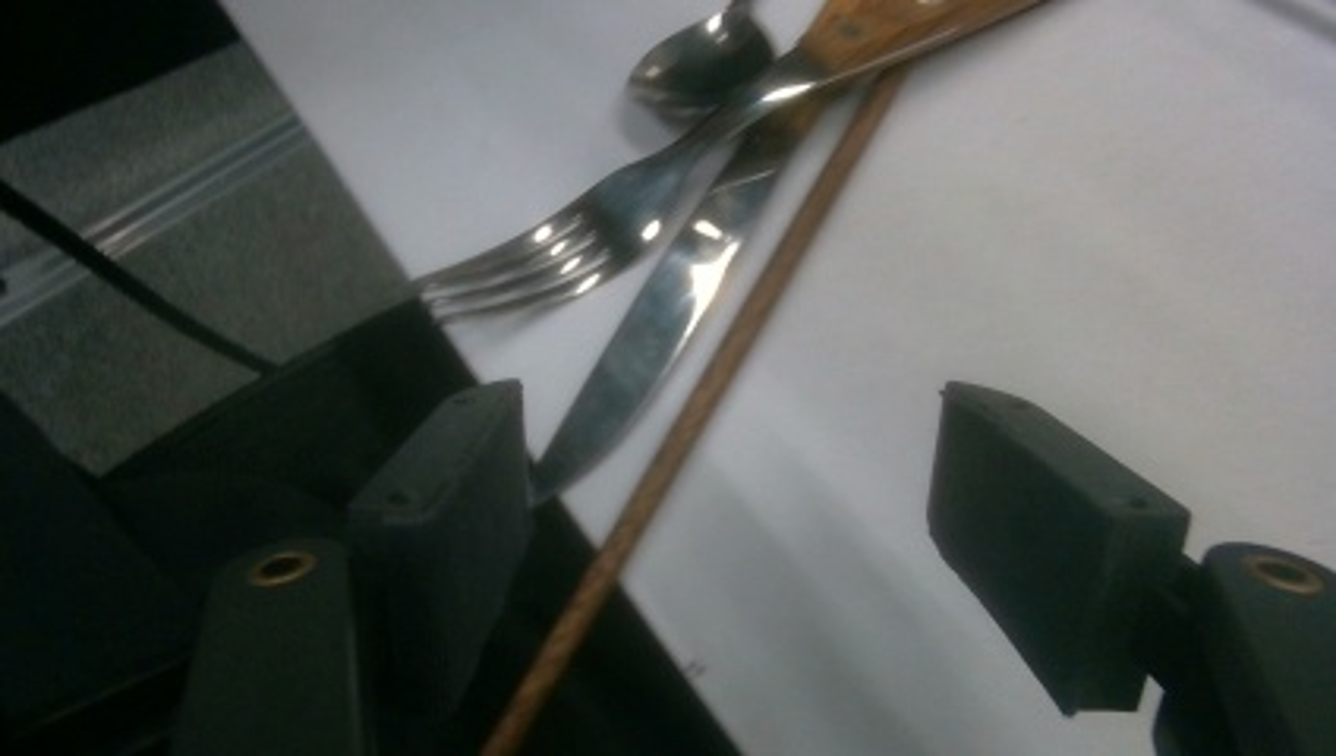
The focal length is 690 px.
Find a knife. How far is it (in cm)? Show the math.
Position in the image: (675, 297)
Edge pixels: (647, 285), (701, 317)
Apparent size = sqrt((701 - 647)^2 + (317 - 285)^2) = 63 px
True size: about 1.5 cm
Depth = focal length * true size / apparent size = 690 * 1.5 / 63 = 16.4 cm
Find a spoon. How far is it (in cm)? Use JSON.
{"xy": [716, 55], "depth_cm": 17.3}
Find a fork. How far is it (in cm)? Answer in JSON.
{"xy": [562, 259], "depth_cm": 16.2}
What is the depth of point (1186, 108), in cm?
16.6
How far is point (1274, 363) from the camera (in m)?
0.136
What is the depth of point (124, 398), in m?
0.945
